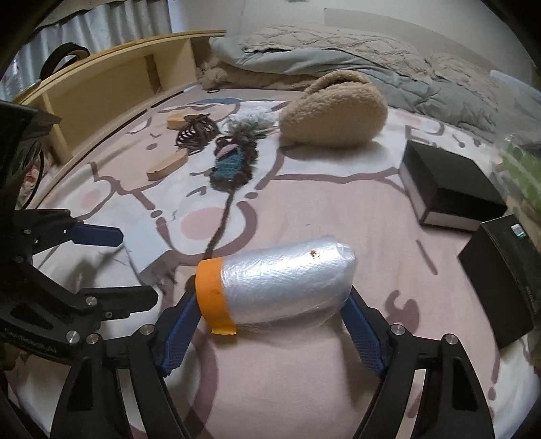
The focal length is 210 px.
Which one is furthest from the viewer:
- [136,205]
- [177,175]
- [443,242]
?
[177,175]

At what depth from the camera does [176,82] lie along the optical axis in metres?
0.756

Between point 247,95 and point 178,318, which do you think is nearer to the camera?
point 178,318

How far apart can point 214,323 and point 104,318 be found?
6.5cm

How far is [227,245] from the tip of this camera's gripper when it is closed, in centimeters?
6.0

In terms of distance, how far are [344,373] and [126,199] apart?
0.984 ft

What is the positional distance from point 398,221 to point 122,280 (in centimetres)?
25.6

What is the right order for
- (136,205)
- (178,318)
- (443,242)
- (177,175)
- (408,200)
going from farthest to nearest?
1. (177,175)
2. (136,205)
3. (408,200)
4. (443,242)
5. (178,318)

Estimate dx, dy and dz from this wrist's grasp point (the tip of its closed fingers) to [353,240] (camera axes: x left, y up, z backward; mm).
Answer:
(-64, 30, -29)

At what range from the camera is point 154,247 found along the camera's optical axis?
0.146 meters

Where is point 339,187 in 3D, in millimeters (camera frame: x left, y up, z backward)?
(-69, 47, -203)

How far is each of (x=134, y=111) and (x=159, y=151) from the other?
0.450 metres

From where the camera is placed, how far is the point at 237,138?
24.4 centimetres

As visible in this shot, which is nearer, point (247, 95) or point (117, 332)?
point (117, 332)

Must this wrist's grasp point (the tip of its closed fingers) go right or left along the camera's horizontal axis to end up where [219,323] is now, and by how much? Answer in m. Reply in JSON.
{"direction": "left", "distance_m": 0.030}

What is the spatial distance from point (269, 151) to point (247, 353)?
246 mm

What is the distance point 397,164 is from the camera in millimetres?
228

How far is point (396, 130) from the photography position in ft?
0.913

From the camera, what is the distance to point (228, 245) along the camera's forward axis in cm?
16.8

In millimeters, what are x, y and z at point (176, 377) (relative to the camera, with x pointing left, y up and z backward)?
(59, -88, -95)

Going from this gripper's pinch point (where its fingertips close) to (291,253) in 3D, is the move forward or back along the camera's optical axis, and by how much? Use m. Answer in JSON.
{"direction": "back", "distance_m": 0.021}

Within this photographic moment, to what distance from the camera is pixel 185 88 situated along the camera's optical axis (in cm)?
70.3

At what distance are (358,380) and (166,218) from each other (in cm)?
21.8

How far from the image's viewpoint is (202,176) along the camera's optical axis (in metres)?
0.254

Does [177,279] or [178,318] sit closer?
[178,318]

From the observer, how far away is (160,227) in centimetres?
18.7

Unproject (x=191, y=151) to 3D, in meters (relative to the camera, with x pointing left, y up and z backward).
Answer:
(0.134, 0.134, -0.308)
